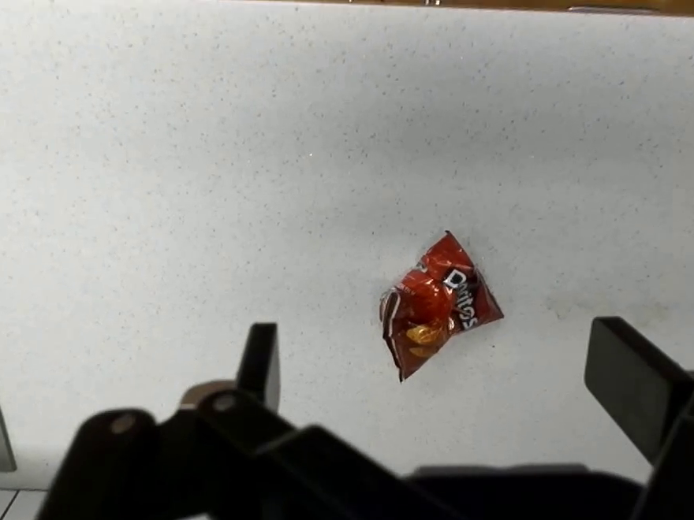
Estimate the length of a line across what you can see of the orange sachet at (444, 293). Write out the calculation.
Real size ≈ 11.3 cm
Edges: (383, 333), (479, 271)
Size in pixels = sqrt((479 - 383)^2 + (333 - 271)^2) = 114 px
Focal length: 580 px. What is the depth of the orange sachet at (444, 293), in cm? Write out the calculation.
Depth = focal length * real size / size in pixels = 580 * 11.3 / 114 = 57.5 cm
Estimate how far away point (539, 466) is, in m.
0.728
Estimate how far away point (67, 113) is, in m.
0.543
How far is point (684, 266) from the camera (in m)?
0.586
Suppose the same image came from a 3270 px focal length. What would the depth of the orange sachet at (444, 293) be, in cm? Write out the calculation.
Depth = focal length * real size / size in pixels = 3270 * 11.3 / 114 = 324.1 cm
